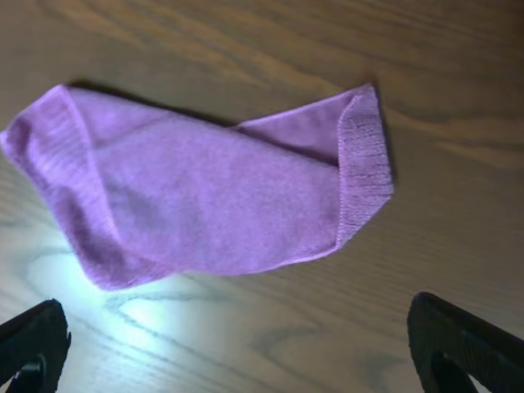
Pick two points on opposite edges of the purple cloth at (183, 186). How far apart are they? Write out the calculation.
Real span ≈ 30.1 cm
Endpoints: (36, 187), (392, 186)
Span in the image = √((392 − 36)² + (187 − 186)²) = 356 px
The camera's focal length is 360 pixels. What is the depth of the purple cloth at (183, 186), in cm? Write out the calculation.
Depth = focal length × real span ÷ span in the image = 360 × 30.1 ÷ 356 = 30.4 cm
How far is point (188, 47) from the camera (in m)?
0.286
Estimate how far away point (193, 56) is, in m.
0.287
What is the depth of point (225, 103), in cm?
29.0
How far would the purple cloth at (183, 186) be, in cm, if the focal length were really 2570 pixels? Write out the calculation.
Depth = focal length × real span ÷ span in the image = 2570 × 30.1 ÷ 356 = 217.3 cm
